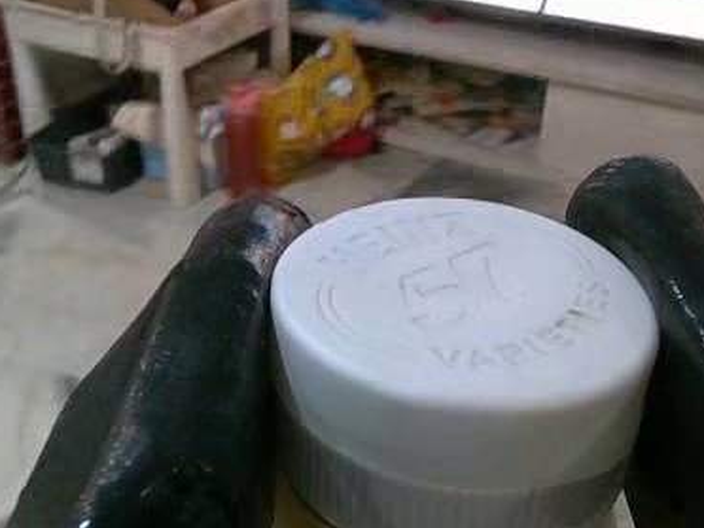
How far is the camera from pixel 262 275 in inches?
2.95

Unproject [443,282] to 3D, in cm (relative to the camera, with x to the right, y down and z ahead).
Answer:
(0.9, 0.2, 7.3)

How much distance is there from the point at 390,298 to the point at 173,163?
59.14 inches

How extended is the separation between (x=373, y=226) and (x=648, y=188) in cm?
3.0

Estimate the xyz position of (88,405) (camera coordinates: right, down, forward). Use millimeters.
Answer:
(-21, 11, 64)

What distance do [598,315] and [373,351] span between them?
0.068 ft

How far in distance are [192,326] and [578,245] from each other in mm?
39

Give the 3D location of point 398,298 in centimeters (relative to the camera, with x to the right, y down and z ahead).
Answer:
(0.4, 0.3, 7.0)

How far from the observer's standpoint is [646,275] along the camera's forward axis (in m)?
0.073

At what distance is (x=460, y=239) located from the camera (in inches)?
3.13

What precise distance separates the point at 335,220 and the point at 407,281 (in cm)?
1.3

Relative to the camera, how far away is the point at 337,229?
81 mm

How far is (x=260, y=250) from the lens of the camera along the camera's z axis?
0.256ft

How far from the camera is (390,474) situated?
6.3 centimetres

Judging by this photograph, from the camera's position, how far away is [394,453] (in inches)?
2.45

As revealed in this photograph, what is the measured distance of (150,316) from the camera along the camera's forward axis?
0.234 ft

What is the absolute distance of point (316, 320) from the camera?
6.7cm
